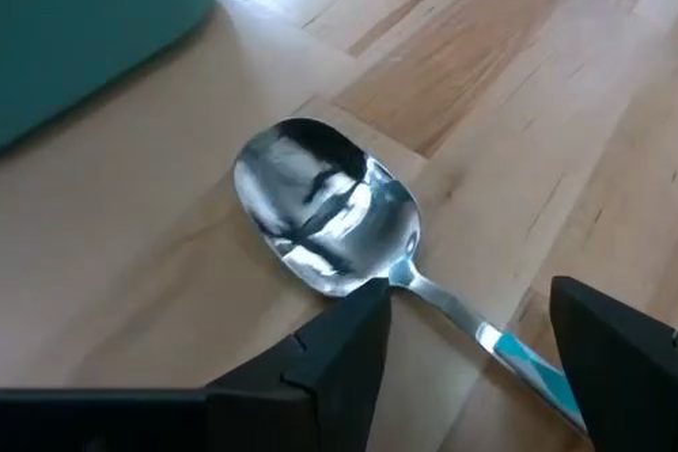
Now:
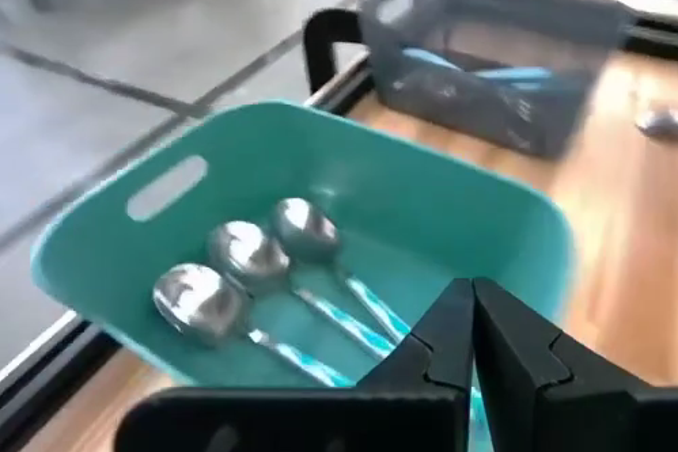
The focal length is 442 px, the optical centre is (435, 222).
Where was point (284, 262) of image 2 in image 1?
out of view
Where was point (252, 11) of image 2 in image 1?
out of view
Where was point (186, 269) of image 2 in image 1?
out of view
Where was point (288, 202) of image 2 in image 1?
out of view
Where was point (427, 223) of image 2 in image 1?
out of view
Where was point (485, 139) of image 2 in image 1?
out of view
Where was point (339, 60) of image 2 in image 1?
out of view
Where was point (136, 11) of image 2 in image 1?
out of view
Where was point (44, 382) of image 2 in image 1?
out of view
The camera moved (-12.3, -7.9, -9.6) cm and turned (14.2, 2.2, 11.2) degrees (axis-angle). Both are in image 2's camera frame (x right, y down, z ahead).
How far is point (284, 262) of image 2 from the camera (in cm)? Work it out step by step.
In image 1: out of view, so can't triangulate
Estimated depth ≈ 25.8 cm
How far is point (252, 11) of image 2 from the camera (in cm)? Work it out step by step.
In image 1: out of view, so can't triangulate
Estimated depth ≈ 252.7 cm
